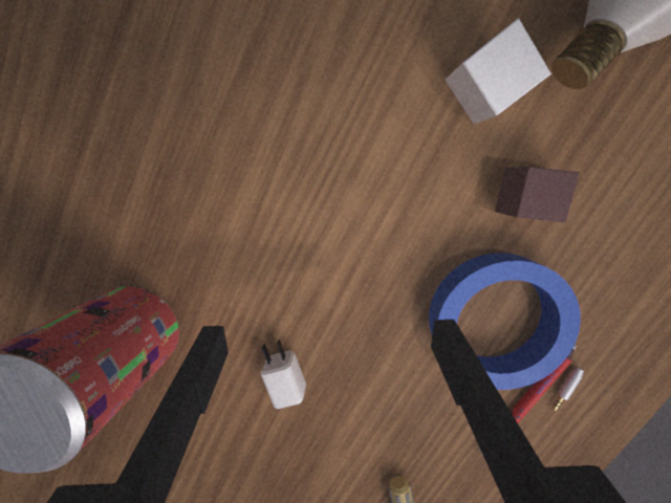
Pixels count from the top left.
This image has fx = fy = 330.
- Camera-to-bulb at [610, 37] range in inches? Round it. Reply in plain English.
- Approximately 7 inches.
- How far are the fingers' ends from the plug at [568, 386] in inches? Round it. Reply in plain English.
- Estimated at 9 inches.
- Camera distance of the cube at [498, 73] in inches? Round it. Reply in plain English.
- Its depth is about 7 inches.
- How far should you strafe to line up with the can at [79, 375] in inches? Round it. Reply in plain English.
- 5 inches left.
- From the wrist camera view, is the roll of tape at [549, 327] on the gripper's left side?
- no
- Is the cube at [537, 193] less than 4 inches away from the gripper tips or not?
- no
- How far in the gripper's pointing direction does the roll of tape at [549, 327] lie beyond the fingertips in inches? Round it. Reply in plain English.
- Roughly 3 inches.
